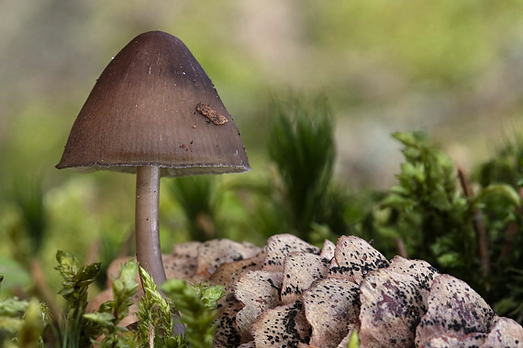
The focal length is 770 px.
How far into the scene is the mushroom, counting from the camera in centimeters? 8.5 cm.
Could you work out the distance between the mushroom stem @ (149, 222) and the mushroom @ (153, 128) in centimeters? 1.4 cm.
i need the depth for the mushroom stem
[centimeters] 9.3 cm.
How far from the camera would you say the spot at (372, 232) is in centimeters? 11.8 cm.
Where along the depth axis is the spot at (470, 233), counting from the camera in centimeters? 10.5 cm.
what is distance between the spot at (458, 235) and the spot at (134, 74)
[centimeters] 4.9 cm.
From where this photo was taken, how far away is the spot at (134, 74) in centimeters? 8.7 cm.
